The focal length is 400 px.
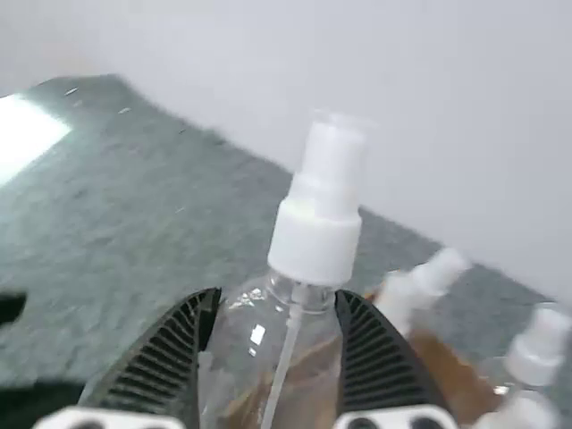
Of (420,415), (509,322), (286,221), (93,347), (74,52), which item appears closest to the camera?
(420,415)

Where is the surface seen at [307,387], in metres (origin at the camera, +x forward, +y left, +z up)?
(0.120, -0.004, -0.051)

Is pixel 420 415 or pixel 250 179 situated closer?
pixel 420 415

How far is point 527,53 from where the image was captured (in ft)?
1.169

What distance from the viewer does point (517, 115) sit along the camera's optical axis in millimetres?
387

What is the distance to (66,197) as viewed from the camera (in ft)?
1.353

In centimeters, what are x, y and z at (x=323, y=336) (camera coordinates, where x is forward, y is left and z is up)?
(12.0, -0.9, -3.6)

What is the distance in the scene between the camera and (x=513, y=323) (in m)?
0.432

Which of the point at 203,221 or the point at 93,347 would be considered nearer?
the point at 93,347

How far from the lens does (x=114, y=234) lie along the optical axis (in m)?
0.391

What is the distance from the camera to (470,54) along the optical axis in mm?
382

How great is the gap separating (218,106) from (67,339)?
0.386 m

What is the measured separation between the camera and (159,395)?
8.2 centimetres

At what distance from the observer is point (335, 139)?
10.3cm

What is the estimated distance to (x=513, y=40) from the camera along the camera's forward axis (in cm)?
35.7

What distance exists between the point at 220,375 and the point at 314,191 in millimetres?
61

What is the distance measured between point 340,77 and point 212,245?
0.243 metres

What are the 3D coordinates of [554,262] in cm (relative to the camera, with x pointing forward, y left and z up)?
(44.6, -28.8, -5.2)

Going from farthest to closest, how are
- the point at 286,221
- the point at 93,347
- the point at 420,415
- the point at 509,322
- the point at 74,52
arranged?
1. the point at 74,52
2. the point at 509,322
3. the point at 93,347
4. the point at 286,221
5. the point at 420,415

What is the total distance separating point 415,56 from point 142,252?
333mm

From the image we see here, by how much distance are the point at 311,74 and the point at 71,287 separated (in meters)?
0.346

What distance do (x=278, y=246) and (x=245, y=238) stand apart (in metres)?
0.317

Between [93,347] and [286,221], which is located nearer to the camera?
[286,221]
